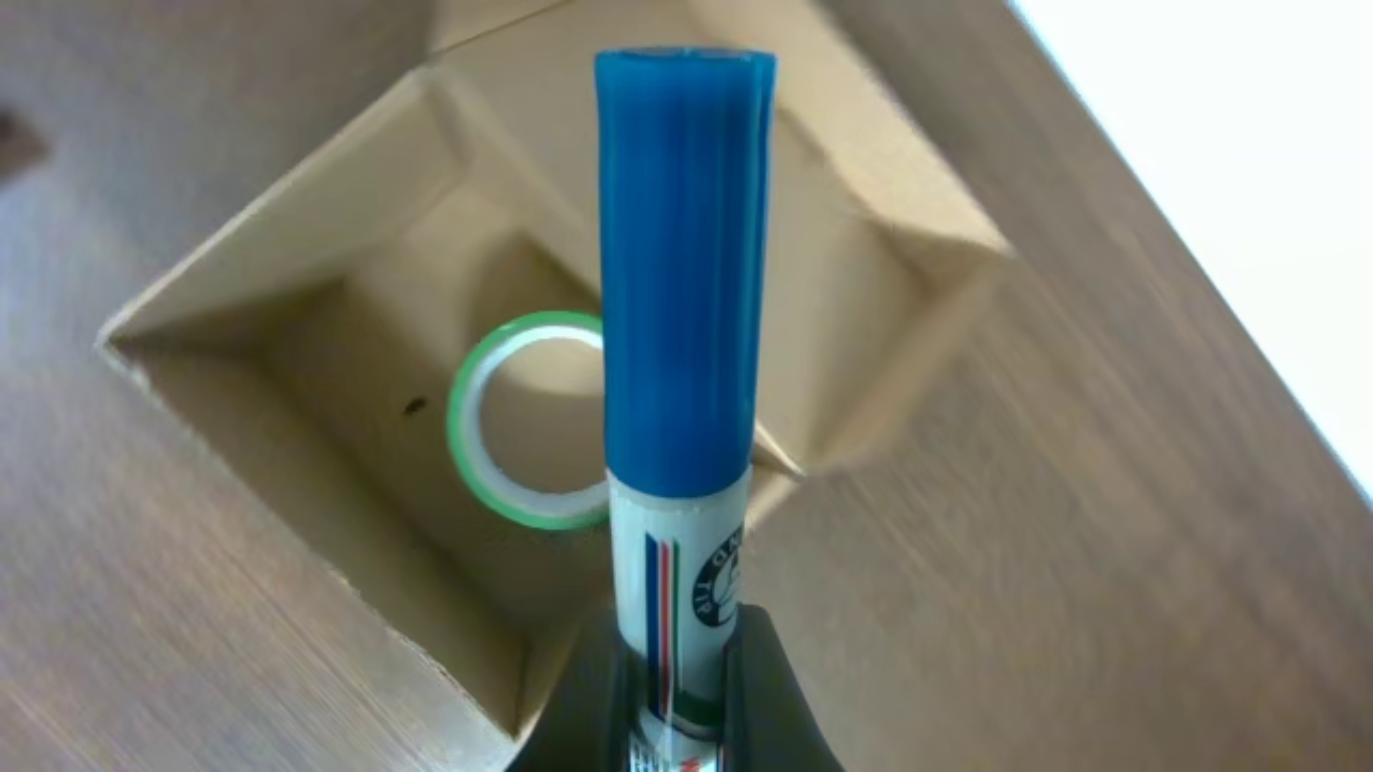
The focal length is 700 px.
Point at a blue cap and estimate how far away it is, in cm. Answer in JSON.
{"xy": [683, 97], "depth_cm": 5.6}
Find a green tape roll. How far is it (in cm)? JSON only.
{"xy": [569, 511], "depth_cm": 31.3}
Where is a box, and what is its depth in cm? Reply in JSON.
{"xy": [297, 339], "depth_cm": 31.5}
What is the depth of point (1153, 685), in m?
0.396
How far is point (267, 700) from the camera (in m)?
0.313
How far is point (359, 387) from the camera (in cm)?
31.9
